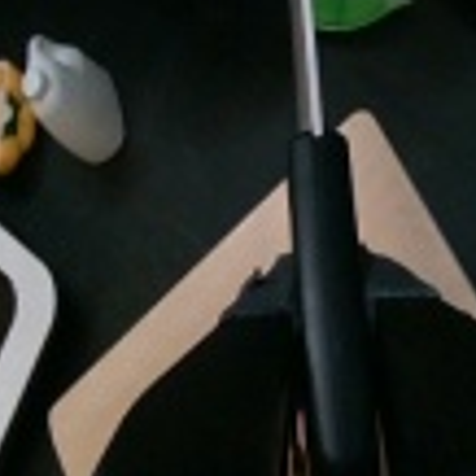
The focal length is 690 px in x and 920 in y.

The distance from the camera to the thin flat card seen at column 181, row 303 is 0.243 m.
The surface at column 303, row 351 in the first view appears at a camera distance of 0.109 m.
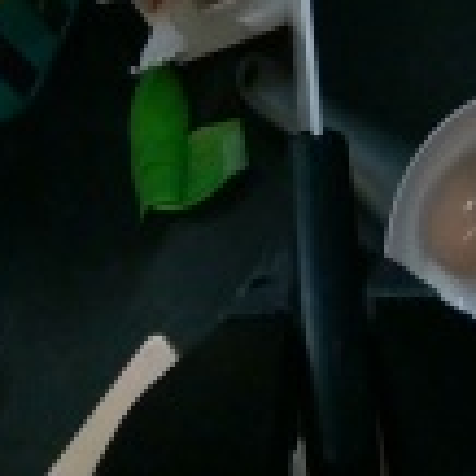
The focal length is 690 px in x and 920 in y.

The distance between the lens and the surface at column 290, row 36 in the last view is 0.351 m.
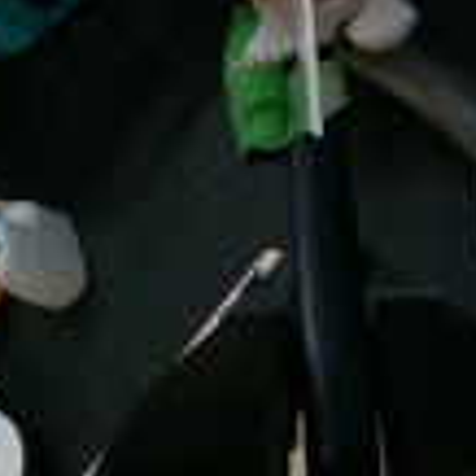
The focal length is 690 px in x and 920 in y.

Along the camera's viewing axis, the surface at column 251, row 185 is 0.361 m out.
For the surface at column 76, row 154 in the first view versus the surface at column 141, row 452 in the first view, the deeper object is the surface at column 76, row 154 in the first view.
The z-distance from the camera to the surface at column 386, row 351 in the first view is 0.101 m.
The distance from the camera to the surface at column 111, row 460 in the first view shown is 0.081 m.
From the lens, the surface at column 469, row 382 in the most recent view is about 0.088 m away.
